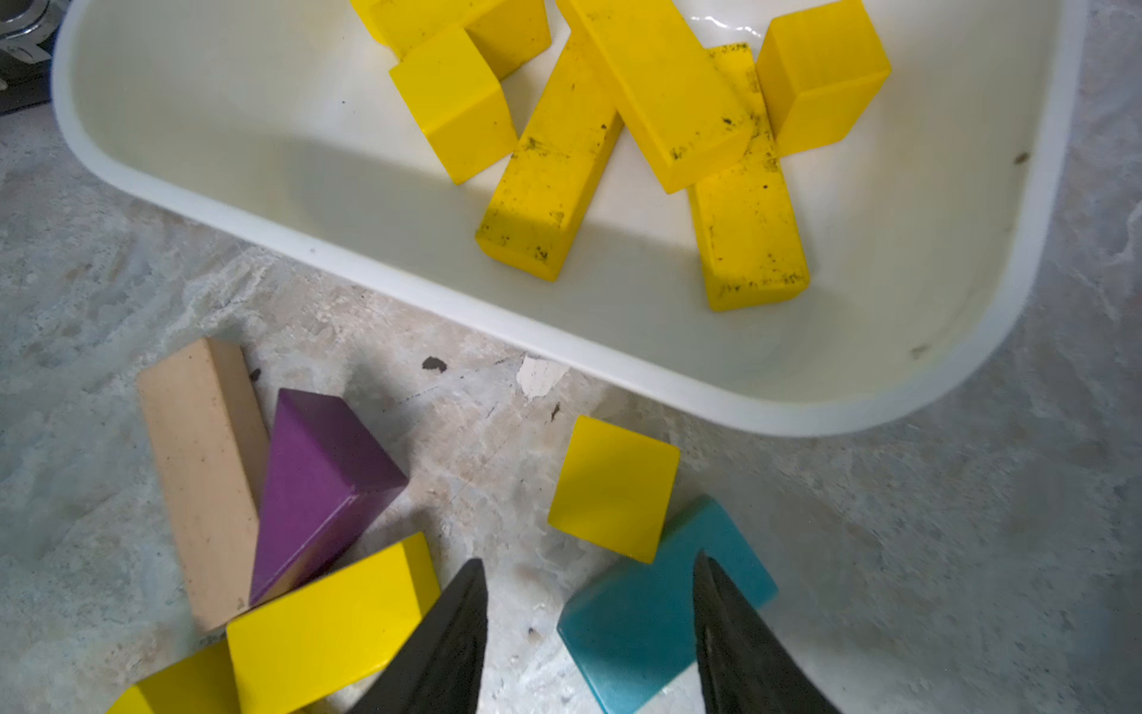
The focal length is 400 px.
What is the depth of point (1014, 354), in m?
0.14
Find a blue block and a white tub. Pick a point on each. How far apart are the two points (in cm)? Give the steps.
Blue block: at (628, 618), depth ~ 11.6 cm
White tub: at (228, 107), depth ~ 14.3 cm
Gap across the image ~ 20.8 cm
Depth gap = 14.3 - 11.6 = 2.7 cm
Straight-line distance = sqrt(gap across the image**2 + depth gap**2) = sqrt(20.8**2 + 2.7**2) = 21.0 cm
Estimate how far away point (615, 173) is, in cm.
15.6
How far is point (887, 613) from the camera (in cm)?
12.5
